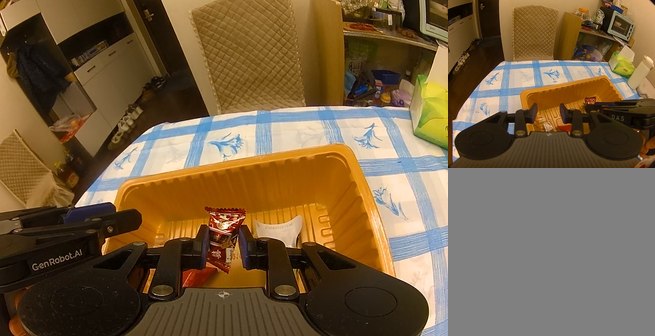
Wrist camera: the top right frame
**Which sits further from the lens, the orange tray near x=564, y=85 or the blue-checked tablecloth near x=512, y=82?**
The blue-checked tablecloth.

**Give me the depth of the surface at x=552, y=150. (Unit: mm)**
44 mm.

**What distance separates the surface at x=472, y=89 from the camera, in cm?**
108 cm.

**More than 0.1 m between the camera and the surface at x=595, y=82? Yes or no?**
Yes.

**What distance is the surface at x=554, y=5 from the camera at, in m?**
0.81 m.

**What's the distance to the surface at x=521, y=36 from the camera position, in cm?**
83 cm.

